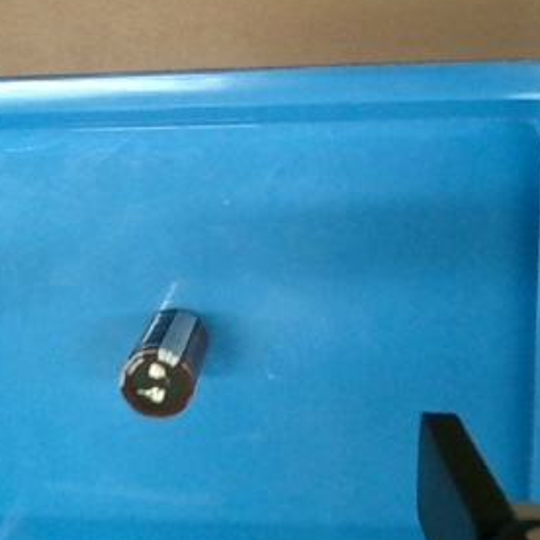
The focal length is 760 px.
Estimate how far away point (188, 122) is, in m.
0.328
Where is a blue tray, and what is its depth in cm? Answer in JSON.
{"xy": [390, 239], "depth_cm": 33.1}
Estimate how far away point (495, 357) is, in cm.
33.5
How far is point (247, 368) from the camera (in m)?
0.346
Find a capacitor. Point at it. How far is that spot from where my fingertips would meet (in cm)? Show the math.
Where the fingertips would meet: at (195, 455), depth ~ 16.4 cm
Capacitor: at (165, 360), depth ~ 29.8 cm
Ahead = object depth - fingertip depth = 29.8 - 16.4 = 13.4 cm
Right of the fingertips ~ -2.0 cm
Down from the fingertips ~ 1.3 cm
Distance = sqrt(ahead**2 + right**2 + down**2) = sqrt(13.4**2 + (-2.0)**2 + 1.3**2) = 13.6 cm
